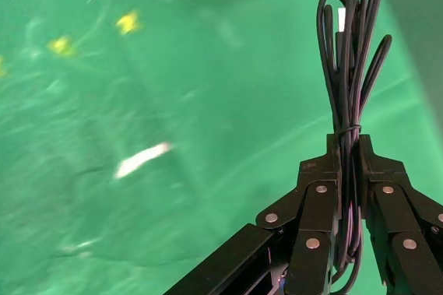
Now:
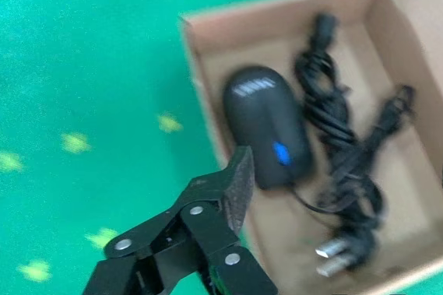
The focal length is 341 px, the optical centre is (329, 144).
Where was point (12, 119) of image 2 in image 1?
out of view
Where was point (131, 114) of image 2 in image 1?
out of view
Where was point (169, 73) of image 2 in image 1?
out of view
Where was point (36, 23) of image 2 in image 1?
out of view
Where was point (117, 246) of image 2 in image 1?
on the gripper
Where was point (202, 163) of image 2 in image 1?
out of view
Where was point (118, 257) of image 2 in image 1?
on the gripper
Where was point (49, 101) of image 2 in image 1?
out of view
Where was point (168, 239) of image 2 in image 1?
on the gripper
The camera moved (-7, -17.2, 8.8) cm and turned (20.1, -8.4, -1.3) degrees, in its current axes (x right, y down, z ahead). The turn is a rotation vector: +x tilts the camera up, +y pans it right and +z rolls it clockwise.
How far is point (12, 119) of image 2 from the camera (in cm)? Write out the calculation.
In image 1: out of view, so can't triangulate
Estimated depth ~ 26.0 cm
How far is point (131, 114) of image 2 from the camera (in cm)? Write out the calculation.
In image 1: out of view, so can't triangulate
Estimated depth ~ 28.5 cm
